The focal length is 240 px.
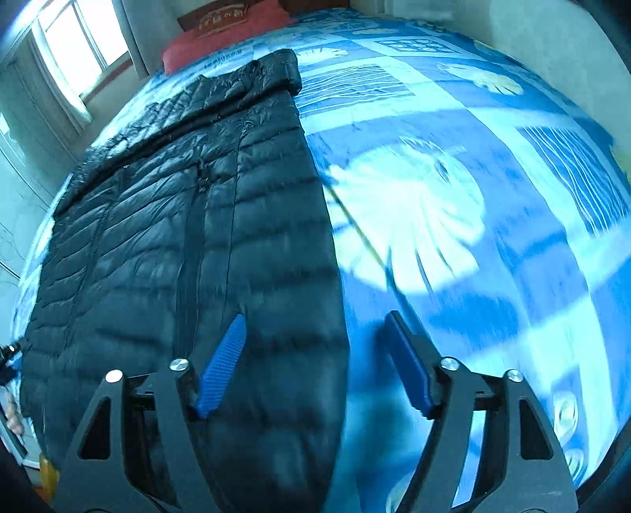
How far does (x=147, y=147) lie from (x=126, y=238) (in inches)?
7.62

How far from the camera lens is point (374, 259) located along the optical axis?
0.463 ft

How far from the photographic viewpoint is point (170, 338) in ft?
0.360

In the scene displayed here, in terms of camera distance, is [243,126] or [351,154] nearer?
[351,154]

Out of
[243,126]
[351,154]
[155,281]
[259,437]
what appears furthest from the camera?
[243,126]

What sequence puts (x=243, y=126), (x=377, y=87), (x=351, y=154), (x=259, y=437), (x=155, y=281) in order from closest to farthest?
(x=259, y=437), (x=155, y=281), (x=351, y=154), (x=243, y=126), (x=377, y=87)

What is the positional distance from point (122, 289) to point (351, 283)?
0.507 feet

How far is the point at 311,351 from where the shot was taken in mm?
105

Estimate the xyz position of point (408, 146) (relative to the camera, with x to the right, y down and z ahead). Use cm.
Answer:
(8.0, -9.3, 18.6)

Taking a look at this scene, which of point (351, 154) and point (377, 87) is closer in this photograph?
point (351, 154)

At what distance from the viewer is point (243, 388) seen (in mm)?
101

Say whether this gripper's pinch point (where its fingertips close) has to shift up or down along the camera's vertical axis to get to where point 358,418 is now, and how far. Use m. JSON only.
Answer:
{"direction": "down", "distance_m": 0.044}

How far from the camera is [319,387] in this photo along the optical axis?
9.8 cm

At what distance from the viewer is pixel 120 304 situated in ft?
0.390

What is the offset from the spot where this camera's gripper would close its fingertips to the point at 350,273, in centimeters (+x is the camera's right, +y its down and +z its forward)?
(1.9, -2.6, 1.0)

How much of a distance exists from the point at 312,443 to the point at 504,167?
9.61 inches

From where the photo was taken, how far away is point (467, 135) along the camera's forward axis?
182 mm

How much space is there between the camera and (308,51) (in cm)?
42.3

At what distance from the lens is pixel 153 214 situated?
0.176 metres

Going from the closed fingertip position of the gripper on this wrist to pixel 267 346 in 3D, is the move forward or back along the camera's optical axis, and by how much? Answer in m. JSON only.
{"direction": "back", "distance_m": 0.020}

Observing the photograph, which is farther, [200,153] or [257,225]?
[200,153]

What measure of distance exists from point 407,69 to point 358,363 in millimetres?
397

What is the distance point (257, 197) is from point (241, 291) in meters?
0.071

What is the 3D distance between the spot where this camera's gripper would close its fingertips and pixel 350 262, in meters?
0.040

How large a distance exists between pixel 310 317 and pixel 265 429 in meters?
0.060

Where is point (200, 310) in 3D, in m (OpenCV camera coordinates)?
(-0.064, 0.031, 0.122)

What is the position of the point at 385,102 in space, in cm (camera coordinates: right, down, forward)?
(7.9, -17.5, 23.2)
